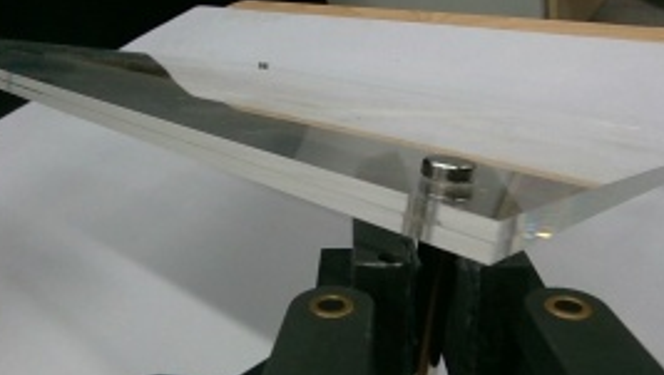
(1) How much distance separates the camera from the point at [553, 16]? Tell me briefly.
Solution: About 54.3 inches from the camera.
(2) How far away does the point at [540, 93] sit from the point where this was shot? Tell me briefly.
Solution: Roughly 12.9 inches from the viewpoint.
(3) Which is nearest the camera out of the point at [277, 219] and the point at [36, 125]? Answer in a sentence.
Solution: The closer one is the point at [277, 219].
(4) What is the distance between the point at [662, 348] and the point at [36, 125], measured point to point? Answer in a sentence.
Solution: It comes to 19.5 inches.
